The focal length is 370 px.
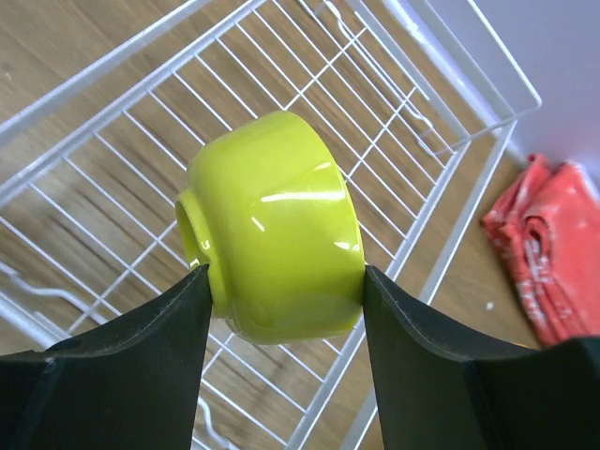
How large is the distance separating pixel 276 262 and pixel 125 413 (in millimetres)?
68

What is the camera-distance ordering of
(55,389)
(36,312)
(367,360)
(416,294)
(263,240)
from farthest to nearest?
(416,294) → (367,360) → (36,312) → (263,240) → (55,389)

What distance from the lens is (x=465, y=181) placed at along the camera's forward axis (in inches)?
19.23

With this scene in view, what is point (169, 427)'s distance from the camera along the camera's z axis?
0.313ft

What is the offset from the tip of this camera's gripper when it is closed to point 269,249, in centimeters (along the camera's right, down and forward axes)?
(-0.6, -1.2, -1.9)

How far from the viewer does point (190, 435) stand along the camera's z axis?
0.373ft

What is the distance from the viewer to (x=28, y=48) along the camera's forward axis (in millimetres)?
285

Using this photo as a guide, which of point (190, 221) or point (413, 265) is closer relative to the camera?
point (190, 221)

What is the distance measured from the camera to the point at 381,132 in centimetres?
42.7

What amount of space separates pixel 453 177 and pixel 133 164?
38.0 cm

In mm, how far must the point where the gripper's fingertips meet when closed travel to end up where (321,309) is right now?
20

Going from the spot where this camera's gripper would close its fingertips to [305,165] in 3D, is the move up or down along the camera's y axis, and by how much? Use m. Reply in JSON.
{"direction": "up", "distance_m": 0.042}

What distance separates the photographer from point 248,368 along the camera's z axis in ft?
1.03

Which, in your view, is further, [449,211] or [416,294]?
[449,211]

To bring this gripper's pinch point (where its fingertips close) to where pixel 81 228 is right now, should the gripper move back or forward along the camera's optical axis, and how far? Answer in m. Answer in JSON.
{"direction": "forward", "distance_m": 0.128}

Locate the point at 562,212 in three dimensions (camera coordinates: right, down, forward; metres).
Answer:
(0.331, -0.019, 0.463)

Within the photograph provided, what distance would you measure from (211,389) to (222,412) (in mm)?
21

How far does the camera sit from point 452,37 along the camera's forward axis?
0.50 metres

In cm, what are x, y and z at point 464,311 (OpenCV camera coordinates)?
(19.6, 10.2, 44.2)

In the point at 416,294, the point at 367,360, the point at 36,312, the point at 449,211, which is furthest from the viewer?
the point at 449,211

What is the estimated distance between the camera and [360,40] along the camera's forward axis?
17.75 inches

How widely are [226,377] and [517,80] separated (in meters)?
0.52

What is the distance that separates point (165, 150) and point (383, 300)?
0.885 ft

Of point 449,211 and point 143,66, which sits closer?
point 143,66

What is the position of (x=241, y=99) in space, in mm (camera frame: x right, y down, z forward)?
(-60, -124, 360)

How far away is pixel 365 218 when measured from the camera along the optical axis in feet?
1.32
